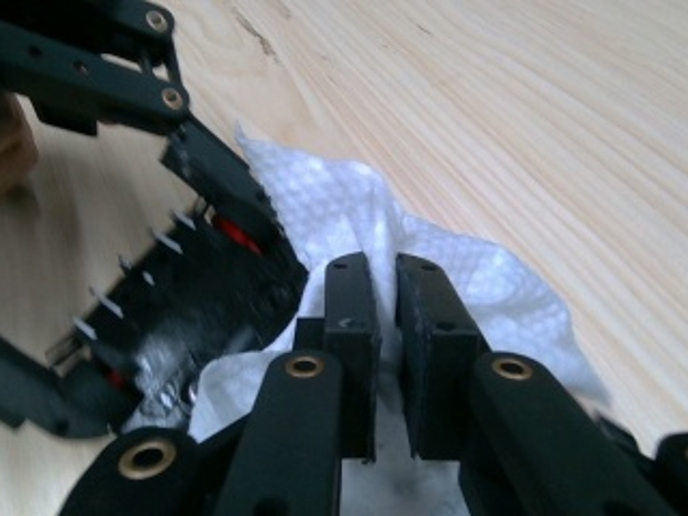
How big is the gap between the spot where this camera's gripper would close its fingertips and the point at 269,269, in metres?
0.03

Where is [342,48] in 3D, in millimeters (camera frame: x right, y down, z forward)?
(-1, -112, 249)

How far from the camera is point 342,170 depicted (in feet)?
0.33

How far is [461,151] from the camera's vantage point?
0.20 m

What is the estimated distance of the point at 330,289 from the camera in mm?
82

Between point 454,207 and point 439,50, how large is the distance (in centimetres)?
10.9

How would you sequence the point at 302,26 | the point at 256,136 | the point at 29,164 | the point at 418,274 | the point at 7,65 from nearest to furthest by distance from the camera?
the point at 418,274
the point at 7,65
the point at 29,164
the point at 256,136
the point at 302,26

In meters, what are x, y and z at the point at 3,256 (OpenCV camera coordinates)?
(-0.131, 0.000, 0.175)

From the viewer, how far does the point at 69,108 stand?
0.412 ft

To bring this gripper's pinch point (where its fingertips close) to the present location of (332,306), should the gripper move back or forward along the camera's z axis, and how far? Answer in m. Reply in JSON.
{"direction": "back", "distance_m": 0.035}

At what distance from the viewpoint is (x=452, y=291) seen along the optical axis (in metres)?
0.08

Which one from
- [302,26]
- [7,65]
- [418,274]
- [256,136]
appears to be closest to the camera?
[418,274]

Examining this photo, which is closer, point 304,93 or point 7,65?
point 7,65

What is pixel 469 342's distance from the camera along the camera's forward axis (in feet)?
0.23

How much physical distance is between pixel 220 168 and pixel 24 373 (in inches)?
2.77

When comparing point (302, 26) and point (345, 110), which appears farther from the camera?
point (302, 26)

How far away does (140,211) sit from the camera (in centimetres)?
18.7

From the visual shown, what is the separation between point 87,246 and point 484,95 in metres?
0.19

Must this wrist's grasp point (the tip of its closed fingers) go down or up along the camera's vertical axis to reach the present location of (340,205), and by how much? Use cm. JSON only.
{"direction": "up", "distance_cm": 1.8}

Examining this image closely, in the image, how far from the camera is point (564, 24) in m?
0.26

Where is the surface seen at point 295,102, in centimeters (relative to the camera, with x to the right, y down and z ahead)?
(-2.3, -7.5, 22.4)

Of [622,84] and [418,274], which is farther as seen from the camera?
[622,84]

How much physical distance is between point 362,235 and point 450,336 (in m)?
0.04

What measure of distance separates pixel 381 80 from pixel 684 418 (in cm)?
18.2

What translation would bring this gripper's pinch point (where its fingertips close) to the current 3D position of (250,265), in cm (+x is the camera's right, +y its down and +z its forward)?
(-3.1, -0.4, 1.1)

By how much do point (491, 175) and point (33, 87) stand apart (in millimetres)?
159

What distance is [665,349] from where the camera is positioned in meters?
0.15
